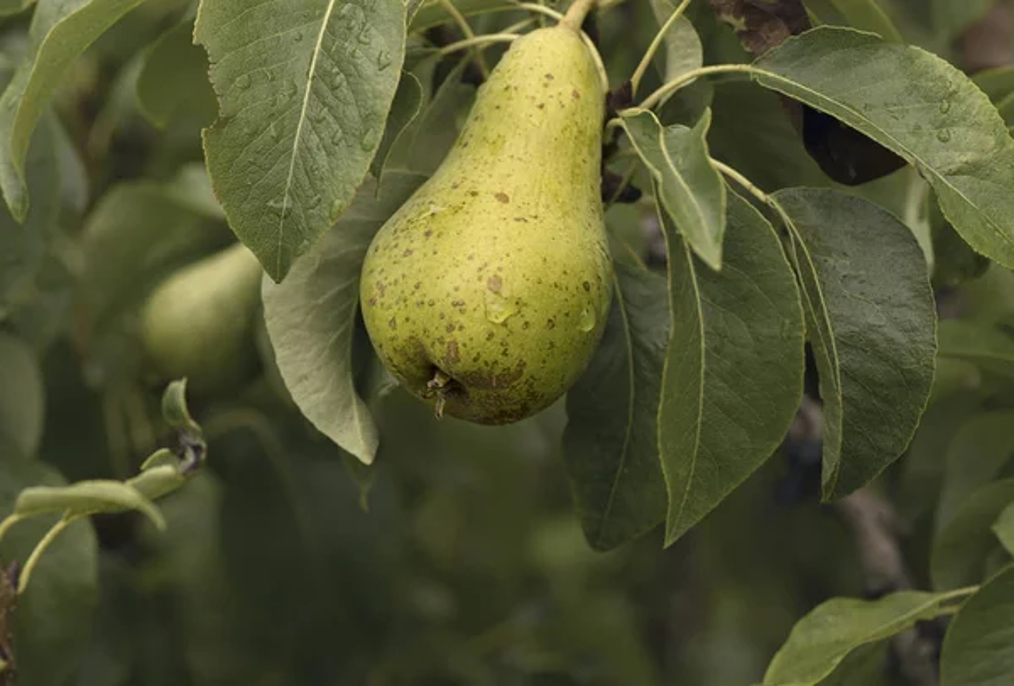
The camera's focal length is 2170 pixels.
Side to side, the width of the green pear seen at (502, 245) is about 2.2 in.
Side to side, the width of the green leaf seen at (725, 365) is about 1.3 in.
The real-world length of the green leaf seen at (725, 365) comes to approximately 3.3 in.
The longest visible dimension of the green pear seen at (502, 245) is 4.0 in.
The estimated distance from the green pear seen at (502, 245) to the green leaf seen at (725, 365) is 2.5 in.
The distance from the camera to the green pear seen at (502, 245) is 20.8 in.
